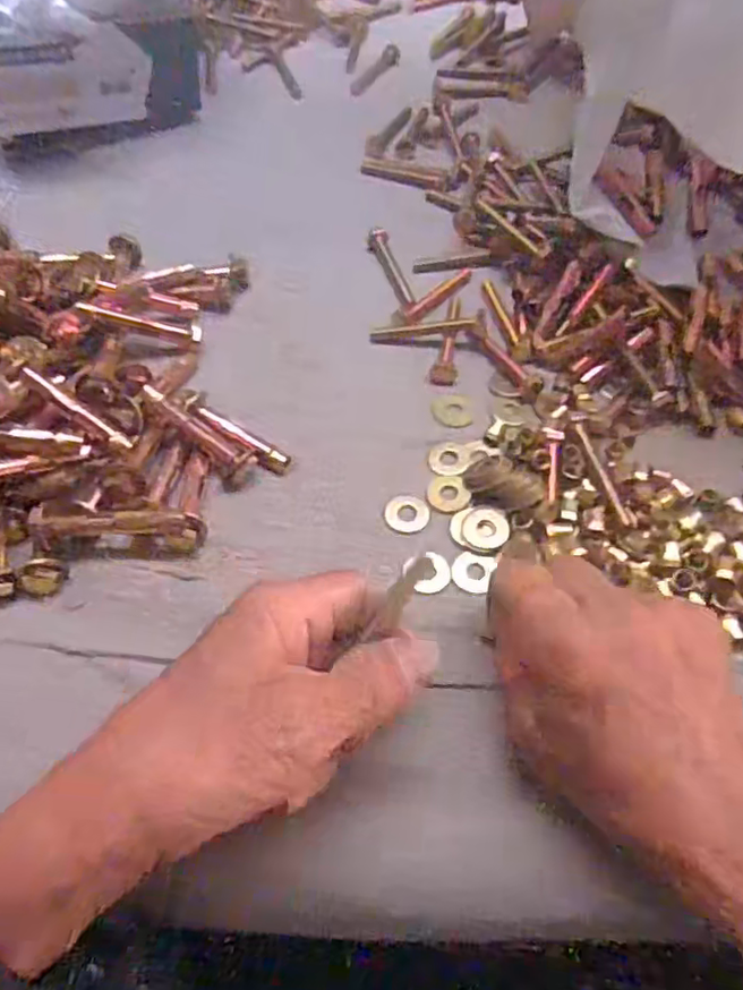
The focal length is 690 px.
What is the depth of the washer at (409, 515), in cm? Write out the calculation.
Endpoints: (383, 515), (430, 515)
Real size ≈ 2.2 cm
Size in pixels = 430 − 383 = 47 px
Depth = focal length × real size ÷ size in pixels = 690 × 2.2 ÷ 47 = 32.3 cm
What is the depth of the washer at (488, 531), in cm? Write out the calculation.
Endpoints: (461, 530), (510, 530)
Real size ≈ 2.2 cm
Size in pixels = 510 − 461 = 49 px
Depth = focal length × real size ÷ size in pixels = 690 × 2.2 ÷ 49 = 31.0 cm
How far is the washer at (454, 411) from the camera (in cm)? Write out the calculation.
Endpoints: (430, 412), (472, 412)
Real size ≈ 2.2 cm
Size in pixels = 472 − 430 = 42 px
Depth = focal length × real size ÷ size in pixels = 690 × 2.2 ÷ 42 = 36.1 cm
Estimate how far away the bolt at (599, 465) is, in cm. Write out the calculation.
Endpoints: (571, 419), (630, 526)
Real size ≈ 5.7 cm
Size in pixels = √((630 − 571)² + (526 − 419)²) = 122 px
Depth = focal length × real size ÷ size in pixels = 690 × 5.7 ÷ 122 = 32.2 cm
